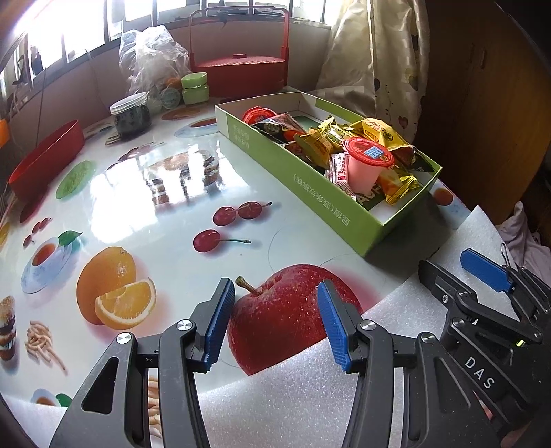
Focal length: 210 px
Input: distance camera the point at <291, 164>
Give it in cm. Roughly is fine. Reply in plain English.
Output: Its depth is about 16 cm.
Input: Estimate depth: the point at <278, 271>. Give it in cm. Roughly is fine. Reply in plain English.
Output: It's 14 cm away.
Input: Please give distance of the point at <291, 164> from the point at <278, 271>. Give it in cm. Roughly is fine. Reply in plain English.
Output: Roughly 8 cm in a straight line.
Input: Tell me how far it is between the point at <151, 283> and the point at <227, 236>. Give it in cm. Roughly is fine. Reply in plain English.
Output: That's roughly 6 cm.
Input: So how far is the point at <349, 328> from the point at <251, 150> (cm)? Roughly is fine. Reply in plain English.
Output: About 19 cm.
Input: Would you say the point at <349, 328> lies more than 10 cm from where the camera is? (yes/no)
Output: no
